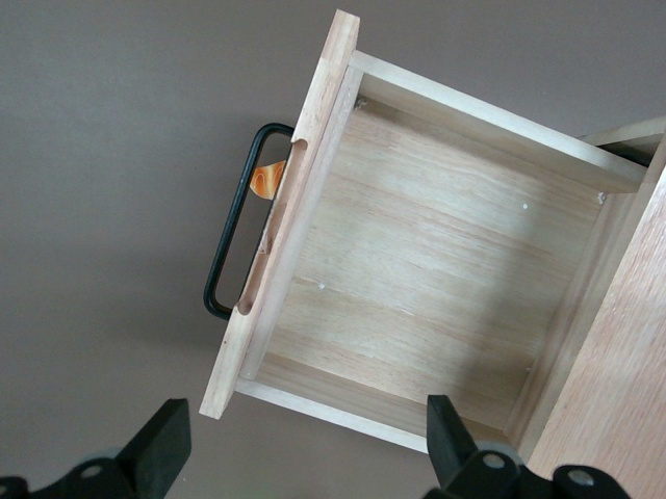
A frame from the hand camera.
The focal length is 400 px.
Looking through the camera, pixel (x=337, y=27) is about 26.8 centimeters away.
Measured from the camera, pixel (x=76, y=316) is 60.3 centimeters away.
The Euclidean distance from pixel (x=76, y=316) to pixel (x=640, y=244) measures 69.0 centimeters.
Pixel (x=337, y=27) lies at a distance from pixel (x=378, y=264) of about 20.8 centimeters.
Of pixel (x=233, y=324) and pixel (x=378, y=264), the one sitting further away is pixel (x=378, y=264).
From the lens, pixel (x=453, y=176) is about 38.2 centimeters away.
